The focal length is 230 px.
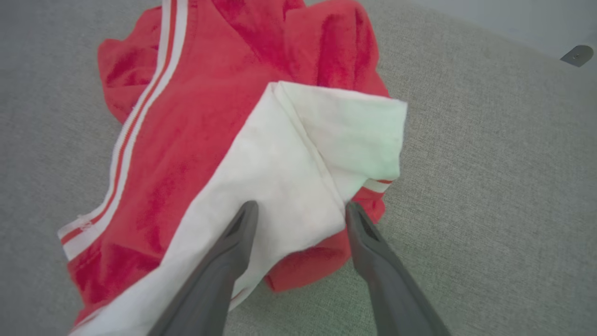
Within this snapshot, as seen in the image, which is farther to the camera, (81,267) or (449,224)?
(449,224)

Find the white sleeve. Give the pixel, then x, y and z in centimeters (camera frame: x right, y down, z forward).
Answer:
(298, 158), at (0.0, -0.4, 10.3)

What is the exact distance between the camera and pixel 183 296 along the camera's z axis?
0.063 m

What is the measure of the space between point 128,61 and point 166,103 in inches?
2.83

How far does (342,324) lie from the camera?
0.131 meters

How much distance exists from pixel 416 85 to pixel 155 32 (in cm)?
19.9

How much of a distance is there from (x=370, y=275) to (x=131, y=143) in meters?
0.134

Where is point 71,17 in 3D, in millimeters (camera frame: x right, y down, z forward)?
(-211, -140, 201)

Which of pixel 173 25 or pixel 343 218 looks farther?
pixel 173 25

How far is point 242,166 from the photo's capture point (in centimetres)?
10.2

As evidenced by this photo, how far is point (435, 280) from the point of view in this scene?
13.6cm

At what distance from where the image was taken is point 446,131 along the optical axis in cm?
16.7

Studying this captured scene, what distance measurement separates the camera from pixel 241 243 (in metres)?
0.084

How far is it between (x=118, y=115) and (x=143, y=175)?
67 millimetres

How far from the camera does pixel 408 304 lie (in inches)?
2.39

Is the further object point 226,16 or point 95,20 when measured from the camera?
point 95,20

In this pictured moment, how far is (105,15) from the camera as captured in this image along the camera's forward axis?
0.661ft

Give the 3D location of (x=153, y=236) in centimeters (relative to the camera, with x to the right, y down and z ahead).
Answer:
(-7.0, 3.4, 11.0)
